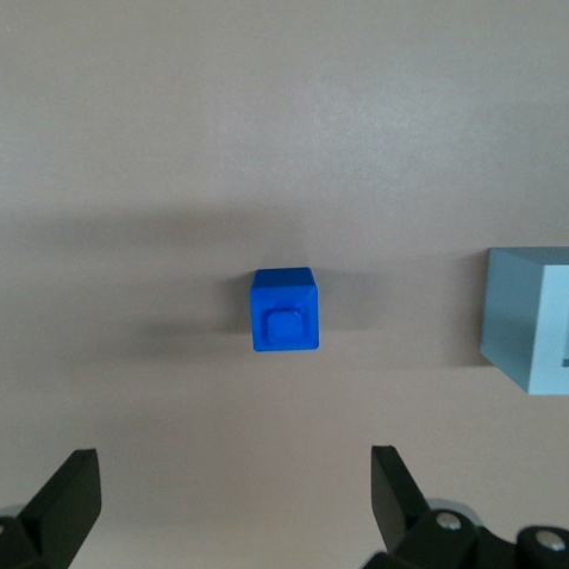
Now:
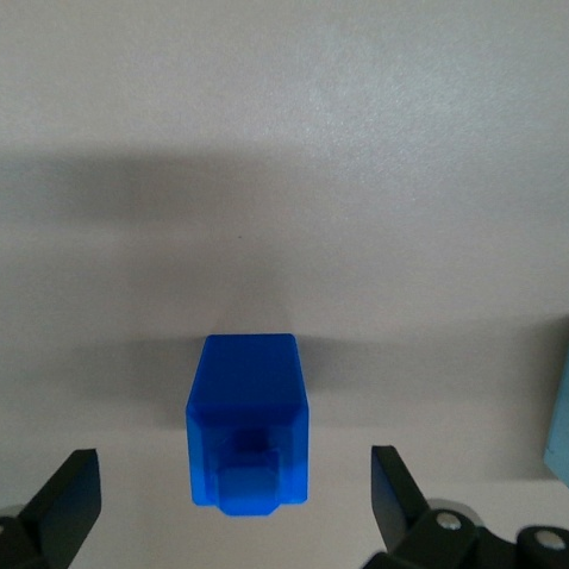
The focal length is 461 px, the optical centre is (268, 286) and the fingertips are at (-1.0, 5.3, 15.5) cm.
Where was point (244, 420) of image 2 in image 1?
[280, 296]
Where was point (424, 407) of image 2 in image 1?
[396, 315]
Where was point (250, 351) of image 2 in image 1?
[283, 273]
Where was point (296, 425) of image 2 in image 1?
[311, 296]
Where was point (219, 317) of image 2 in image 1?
[262, 258]
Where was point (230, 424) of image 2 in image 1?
[273, 298]
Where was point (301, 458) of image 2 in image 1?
[314, 316]
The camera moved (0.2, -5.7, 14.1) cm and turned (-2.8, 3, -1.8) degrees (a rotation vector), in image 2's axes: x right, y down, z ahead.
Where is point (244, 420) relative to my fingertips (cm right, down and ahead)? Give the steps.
Match in image 1: (280, 296)
Lens distortion: small
Without the rotation = (280, 296) rotated by (2.8, -3, 1.8) degrees = (256, 273)
Shift in y = 273 − 420 = -147 px
Pixels from centre = 273 − 286 = -13 px
Depth = (focal length × move down − pixels from centre × move ahead) / shift = (461 × (-5.7) − (-13) × 14.1) / (-147) = (-2627.7 − (-183.3)) / (-147) = -2444.4 / (-147) = 16.6 cm
Right of the camera = (x − centre x) × depth / focal length = (244 − 268) × 16.6 / 461 = -0.9 cm
Down from the camera = (y − centre y) × depth / focal length = (420 − 286) × 16.6 / 461 = 4.8 cm
From the fingertips = (right, down, depth) − fingertips = (-0.9, 4.8, 16.6) − (-1.0, 5.3, 15.5) = (0.1, -0.5, 1.1) cm
Between the fingers? maybe
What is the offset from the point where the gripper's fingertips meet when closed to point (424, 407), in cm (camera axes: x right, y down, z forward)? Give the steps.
Match in image 1: (396, 315)
Lens distortion: small
Without the rotation = (396, 315) rotated by (2.8, -3, 1.8) degrees = (370, 296)
Shift in y = 296 − 407 = -111 px
Pixels from centre = 296 − 286 = 10 px
Depth = (focal length × move down − pixels from centre × move ahead) / shift = (461 × (-5.7) − 10 × 14.1) / (-111) = (-2627.7 − 141) / (-111) = -2768.7 / (-111) = 24.9 cm
Right of the camera = (x − centre x) × depth / focal length = (424 − 268) × 24.9 / 461 = 8.4 cm
Down from the camera = (y − centre y) × depth / focal length = (407 − 286) × 24.9 / 461 = 6.5 cm
From the fingertips = (right, down, depth) − fingertips = (8.4, 6.5, 24.9) − (-1.0, 5.3, 15.5) = (9.4, 1.2, 9.4) cm
Between the fingers? no
